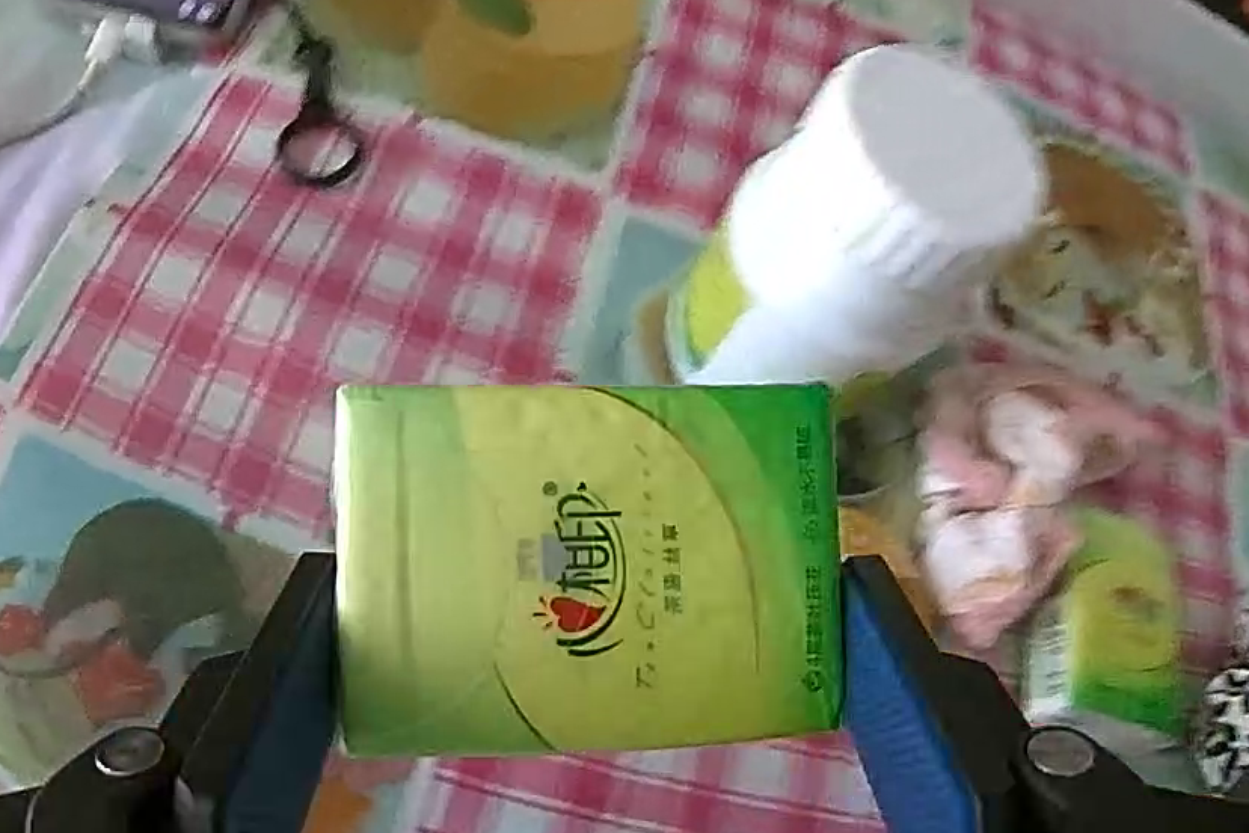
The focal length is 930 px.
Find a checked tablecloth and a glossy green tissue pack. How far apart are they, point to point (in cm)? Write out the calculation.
Checked tablecloth: at (438, 222), depth ≈ 25.2 cm
Glossy green tissue pack: at (584, 566), depth ≈ 10.4 cm
Difference across the image ≈ 7.0 cm
Depth difference = 25.2 - 10.4 = 14.8 cm
Straight-line distance = √(difference across the image² + depth difference²) = √(7.0² + 14.8²) = 16.4 cm
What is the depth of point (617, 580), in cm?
10.4
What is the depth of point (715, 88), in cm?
29.8
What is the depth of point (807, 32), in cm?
32.1
